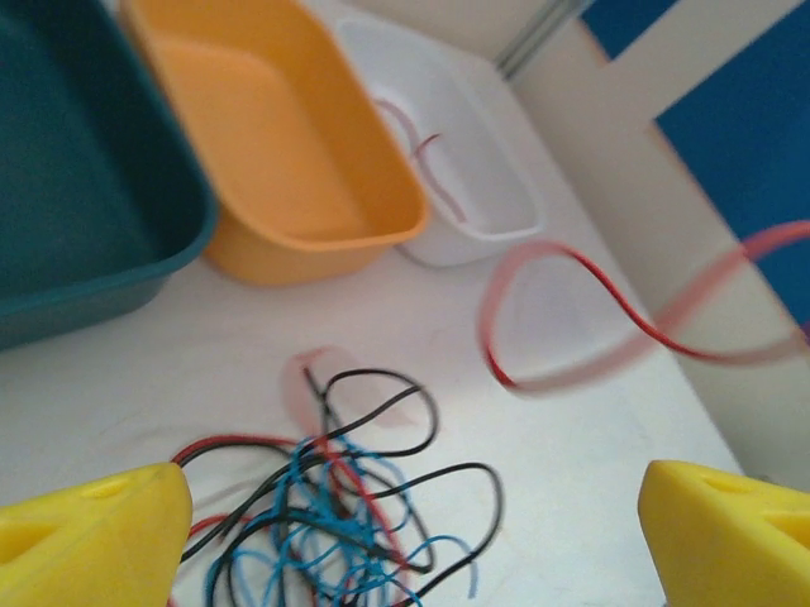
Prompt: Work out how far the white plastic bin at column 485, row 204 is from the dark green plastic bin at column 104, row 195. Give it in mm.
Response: around 349 mm

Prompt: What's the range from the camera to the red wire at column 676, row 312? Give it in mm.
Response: around 702 mm

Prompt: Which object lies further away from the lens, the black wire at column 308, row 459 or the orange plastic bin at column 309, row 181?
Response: the orange plastic bin

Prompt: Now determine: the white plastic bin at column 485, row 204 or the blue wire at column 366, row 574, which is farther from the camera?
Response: the white plastic bin

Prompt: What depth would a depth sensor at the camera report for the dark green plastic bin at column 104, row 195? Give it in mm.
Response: around 282 mm

